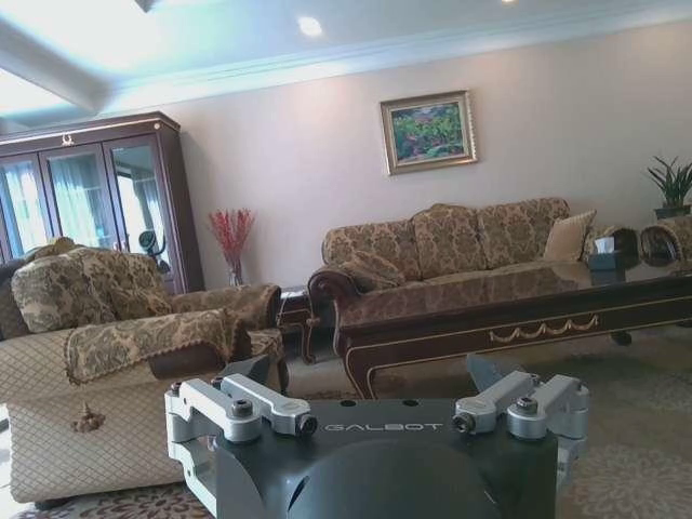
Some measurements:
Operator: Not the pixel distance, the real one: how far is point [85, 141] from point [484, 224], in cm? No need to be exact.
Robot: Approximately 323 cm.
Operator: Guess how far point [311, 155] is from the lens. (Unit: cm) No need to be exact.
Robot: Approximately 372 cm.
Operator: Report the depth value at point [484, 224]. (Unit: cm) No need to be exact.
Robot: Roughly 346 cm.
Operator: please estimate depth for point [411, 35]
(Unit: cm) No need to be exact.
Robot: Depth: 361 cm.
